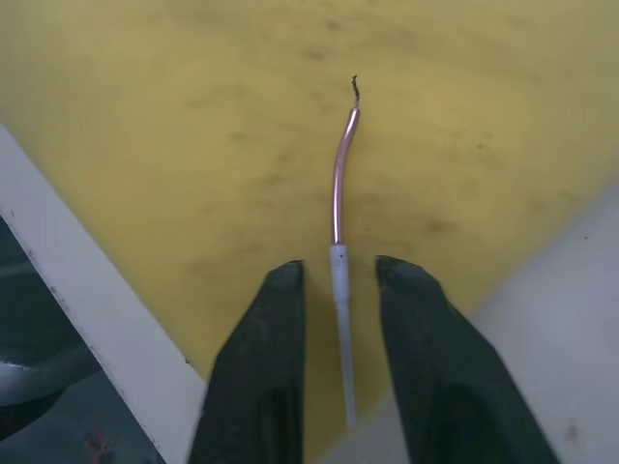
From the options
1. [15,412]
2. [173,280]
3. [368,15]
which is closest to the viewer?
[173,280]

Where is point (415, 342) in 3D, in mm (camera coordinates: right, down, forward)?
(19, 20, 69)

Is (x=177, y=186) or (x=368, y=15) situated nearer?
(x=177, y=186)

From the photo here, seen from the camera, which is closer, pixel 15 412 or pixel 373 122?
pixel 373 122

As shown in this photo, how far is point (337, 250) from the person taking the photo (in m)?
0.104

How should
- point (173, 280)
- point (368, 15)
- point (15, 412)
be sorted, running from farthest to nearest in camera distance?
point (15, 412)
point (368, 15)
point (173, 280)

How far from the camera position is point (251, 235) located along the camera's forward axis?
0.354ft

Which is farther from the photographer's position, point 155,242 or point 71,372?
point 71,372

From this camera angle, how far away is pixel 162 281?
0.104 metres

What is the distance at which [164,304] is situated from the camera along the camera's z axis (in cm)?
10.2

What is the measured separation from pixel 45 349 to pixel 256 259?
21.1 cm

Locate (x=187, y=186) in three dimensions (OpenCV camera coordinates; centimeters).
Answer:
(-3.7, -1.3, 11.2)

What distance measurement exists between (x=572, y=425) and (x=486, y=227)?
0.196 ft

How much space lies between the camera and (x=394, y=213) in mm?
110

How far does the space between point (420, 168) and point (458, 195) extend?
1.4 centimetres

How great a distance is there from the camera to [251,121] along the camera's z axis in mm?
120

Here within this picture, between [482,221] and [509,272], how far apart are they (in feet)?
0.052

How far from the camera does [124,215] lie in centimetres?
10.9

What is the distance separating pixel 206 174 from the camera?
11.4 cm

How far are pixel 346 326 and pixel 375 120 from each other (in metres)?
0.066

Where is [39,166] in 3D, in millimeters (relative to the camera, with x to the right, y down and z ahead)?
(-84, -20, 115)

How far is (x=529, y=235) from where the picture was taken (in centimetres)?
10.9

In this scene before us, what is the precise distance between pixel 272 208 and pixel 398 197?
0.122ft
